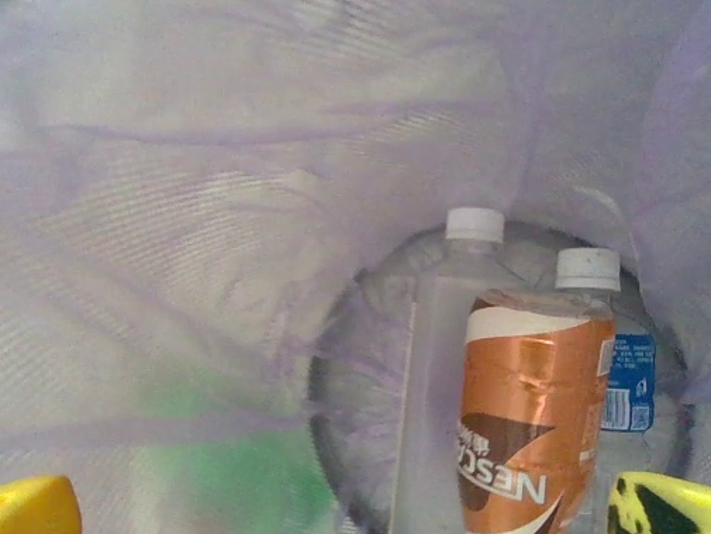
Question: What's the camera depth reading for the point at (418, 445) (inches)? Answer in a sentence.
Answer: The z-distance from the camera to the point at (418, 445) is 11.3 in.

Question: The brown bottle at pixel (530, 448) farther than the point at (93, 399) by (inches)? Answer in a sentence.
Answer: Measured from the camera, the brown bottle at pixel (530, 448) sits behind the point at (93, 399) by 1.4 in.

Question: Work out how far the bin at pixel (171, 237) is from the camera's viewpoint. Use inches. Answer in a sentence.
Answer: The camera depth at the bin at pixel (171, 237) is 7.2 in.

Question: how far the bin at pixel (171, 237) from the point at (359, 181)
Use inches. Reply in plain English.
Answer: Straight-line distance, the bin at pixel (171, 237) to the point at (359, 181): 3.2 in.

